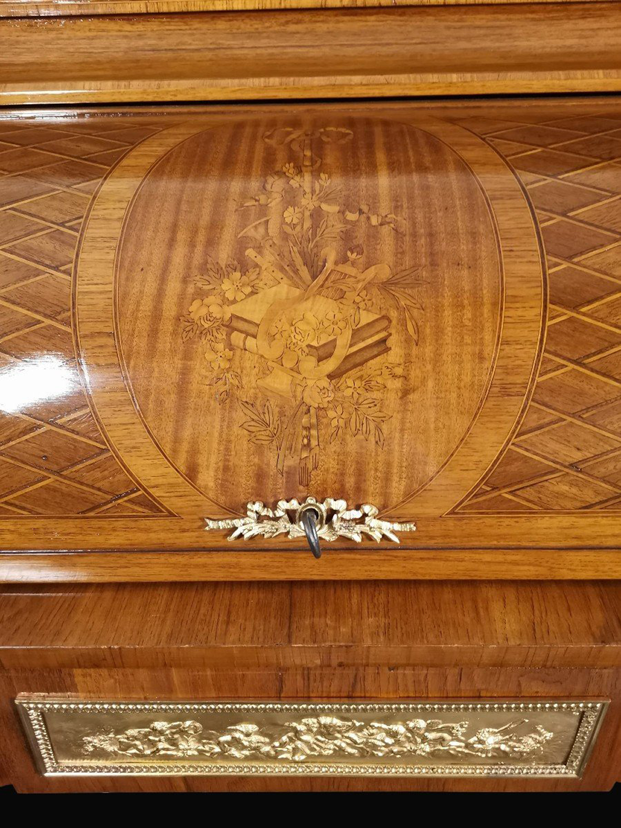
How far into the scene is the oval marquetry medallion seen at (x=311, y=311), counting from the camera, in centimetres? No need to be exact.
67 cm

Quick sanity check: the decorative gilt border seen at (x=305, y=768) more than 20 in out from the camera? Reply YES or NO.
YES

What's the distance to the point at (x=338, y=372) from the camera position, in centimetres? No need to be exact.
67 cm

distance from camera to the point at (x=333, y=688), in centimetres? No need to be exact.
75 cm

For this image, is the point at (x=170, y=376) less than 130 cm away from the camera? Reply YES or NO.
YES

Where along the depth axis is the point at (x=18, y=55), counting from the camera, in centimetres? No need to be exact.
71 cm

